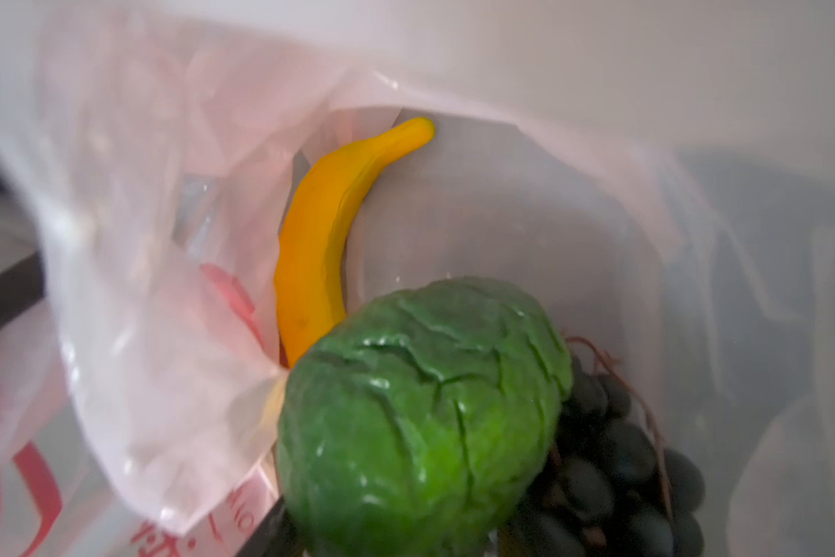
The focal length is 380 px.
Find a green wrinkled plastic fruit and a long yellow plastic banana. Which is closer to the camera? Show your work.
Green wrinkled plastic fruit: pixel (424, 396), depth ≈ 7.3 cm
Long yellow plastic banana: pixel (331, 192), depth ≈ 18.0 cm
Comparison: 7.3 < 18.0
Closer: green wrinkled plastic fruit
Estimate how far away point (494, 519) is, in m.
0.078
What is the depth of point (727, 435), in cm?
14.8
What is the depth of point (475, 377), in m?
0.077
